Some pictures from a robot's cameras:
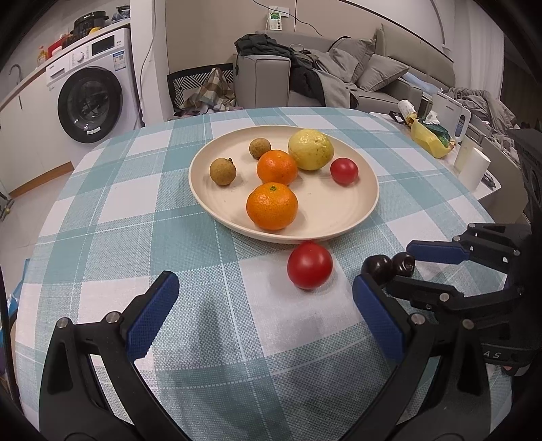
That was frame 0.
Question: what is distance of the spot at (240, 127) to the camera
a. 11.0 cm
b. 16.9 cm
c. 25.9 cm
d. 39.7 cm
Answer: d

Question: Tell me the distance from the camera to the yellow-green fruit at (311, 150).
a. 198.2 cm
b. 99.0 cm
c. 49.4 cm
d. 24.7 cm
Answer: d

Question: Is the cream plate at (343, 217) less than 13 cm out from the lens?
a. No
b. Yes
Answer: a

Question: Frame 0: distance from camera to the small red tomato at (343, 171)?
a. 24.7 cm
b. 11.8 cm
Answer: a

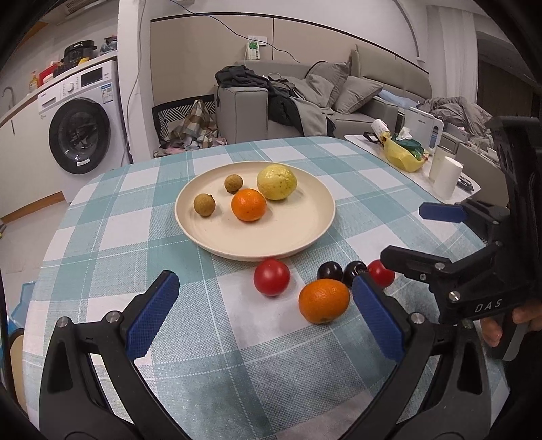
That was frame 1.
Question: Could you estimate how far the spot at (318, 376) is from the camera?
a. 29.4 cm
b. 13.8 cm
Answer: b

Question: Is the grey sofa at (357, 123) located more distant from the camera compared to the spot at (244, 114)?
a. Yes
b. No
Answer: a

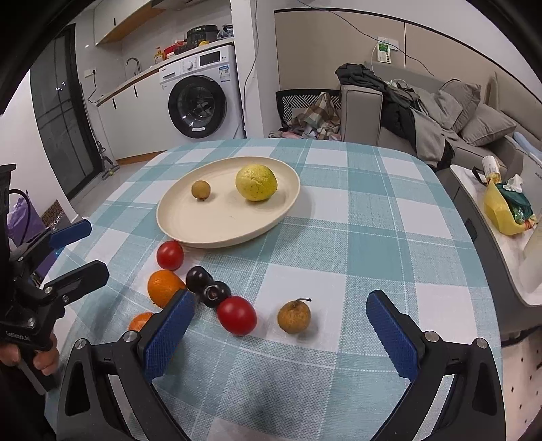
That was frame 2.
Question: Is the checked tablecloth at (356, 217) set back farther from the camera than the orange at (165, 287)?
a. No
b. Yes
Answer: b

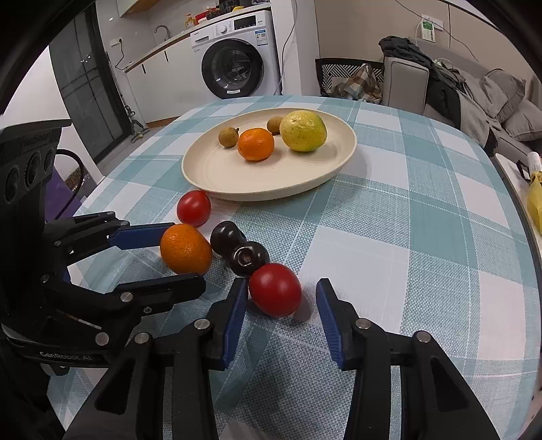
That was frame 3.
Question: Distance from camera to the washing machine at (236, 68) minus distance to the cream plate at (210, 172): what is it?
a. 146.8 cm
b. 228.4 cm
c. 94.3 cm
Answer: c

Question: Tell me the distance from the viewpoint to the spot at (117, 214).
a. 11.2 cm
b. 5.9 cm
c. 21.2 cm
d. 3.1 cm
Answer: c

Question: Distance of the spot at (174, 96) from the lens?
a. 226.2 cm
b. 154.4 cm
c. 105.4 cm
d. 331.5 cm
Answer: b

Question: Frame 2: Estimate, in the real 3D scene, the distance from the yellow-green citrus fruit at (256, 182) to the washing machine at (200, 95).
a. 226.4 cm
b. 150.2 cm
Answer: b

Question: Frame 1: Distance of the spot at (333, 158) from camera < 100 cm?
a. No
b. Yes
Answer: b

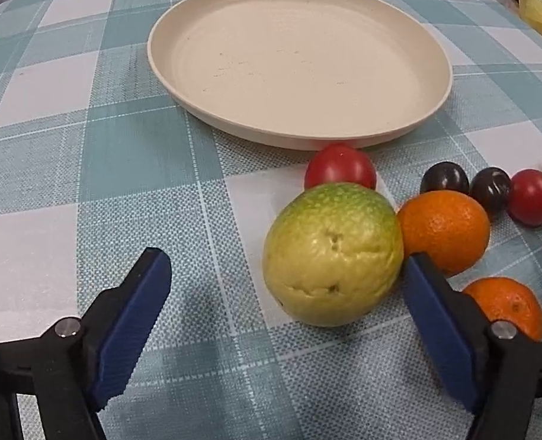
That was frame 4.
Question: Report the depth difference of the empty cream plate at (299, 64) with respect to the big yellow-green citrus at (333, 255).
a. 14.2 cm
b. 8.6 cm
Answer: a

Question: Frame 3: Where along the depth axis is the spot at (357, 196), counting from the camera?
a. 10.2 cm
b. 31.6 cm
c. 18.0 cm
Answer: c

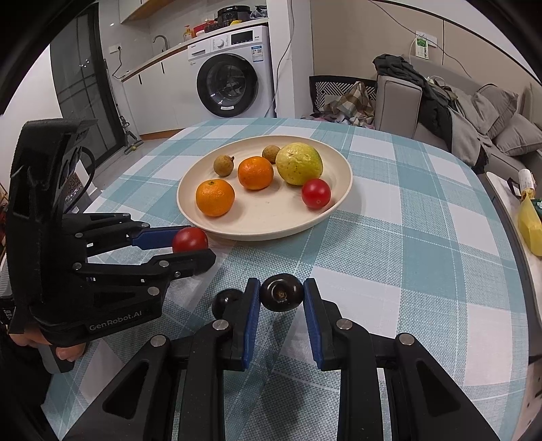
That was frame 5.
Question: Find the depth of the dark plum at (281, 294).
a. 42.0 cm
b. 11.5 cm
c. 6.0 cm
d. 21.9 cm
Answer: b

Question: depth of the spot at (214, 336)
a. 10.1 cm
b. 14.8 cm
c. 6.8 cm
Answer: c

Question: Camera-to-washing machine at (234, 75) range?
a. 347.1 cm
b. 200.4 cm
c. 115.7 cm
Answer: c

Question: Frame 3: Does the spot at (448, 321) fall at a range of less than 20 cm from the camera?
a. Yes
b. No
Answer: a

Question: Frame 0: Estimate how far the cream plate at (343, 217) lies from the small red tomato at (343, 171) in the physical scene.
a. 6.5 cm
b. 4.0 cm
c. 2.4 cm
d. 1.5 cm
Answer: a

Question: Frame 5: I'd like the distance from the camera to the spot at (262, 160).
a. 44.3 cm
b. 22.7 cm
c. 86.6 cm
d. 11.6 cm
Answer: b

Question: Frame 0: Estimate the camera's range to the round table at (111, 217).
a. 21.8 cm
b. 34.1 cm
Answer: a

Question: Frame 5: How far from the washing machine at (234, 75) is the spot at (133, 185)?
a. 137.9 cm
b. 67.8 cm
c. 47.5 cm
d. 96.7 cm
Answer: a

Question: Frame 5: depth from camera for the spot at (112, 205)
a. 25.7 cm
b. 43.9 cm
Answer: a

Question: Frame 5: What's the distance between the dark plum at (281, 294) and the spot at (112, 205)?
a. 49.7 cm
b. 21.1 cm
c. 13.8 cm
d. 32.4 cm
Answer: d

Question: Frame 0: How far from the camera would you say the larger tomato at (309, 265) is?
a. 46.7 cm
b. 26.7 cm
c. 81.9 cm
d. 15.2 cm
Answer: d

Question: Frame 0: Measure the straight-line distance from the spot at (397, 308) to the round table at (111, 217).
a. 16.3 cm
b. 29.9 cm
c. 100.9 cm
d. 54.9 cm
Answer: b

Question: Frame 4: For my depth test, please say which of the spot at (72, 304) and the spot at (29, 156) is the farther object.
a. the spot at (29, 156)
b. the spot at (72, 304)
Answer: a

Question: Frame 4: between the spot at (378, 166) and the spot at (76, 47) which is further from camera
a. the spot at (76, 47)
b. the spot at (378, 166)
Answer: a

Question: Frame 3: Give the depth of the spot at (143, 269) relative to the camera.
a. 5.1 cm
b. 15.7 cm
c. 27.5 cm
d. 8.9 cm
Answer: b

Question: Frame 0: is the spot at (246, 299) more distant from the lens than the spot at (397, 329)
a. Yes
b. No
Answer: a

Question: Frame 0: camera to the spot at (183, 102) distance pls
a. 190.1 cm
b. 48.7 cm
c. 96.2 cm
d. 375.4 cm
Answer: a

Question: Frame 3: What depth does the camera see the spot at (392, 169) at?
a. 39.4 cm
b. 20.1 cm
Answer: b

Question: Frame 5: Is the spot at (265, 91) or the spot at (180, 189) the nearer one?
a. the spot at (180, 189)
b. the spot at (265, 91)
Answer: a

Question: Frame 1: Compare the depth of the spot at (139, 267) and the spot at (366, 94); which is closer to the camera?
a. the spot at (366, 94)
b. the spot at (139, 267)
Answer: b

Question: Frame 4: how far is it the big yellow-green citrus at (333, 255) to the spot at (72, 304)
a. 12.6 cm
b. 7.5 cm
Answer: a

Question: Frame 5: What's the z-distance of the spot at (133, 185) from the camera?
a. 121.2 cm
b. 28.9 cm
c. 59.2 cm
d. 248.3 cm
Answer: b

